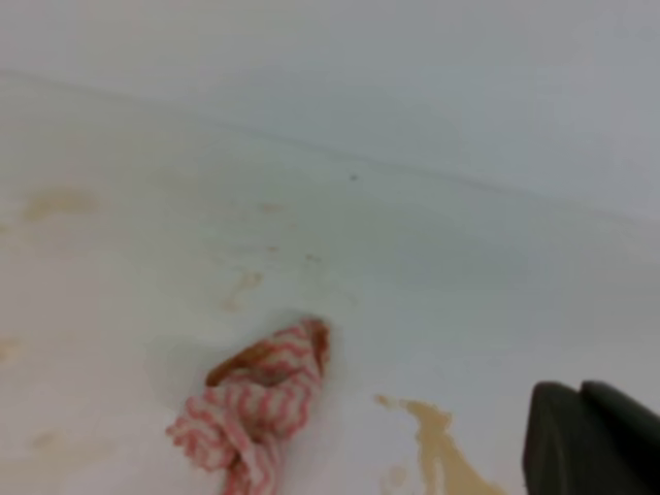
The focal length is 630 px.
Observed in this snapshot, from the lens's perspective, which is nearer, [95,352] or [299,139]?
[95,352]

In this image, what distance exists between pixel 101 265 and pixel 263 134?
0.690 feet

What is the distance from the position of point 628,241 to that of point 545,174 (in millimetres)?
101

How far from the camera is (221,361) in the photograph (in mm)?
480

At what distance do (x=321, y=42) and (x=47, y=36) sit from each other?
0.885 ft

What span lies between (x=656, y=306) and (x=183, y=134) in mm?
465

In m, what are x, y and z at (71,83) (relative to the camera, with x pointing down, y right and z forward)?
(-0.184, -0.249, 0.637)

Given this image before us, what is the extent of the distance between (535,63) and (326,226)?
0.221m

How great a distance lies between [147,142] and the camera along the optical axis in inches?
23.71

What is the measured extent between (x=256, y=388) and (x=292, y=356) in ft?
0.141

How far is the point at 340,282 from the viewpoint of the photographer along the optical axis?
536mm

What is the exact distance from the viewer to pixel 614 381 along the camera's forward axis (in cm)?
51.2

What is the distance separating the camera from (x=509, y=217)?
1.976 ft

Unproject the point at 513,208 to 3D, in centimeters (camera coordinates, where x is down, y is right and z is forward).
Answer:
(-5.5, 18.8, 60.9)

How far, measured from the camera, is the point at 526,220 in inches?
23.71

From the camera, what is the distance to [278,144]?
62.1 cm

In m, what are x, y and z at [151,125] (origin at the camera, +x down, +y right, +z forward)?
(-0.138, -0.164, 0.617)

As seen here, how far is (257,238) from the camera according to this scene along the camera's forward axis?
0.551 metres

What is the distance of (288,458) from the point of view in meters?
0.443

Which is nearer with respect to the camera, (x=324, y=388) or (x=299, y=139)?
(x=324, y=388)
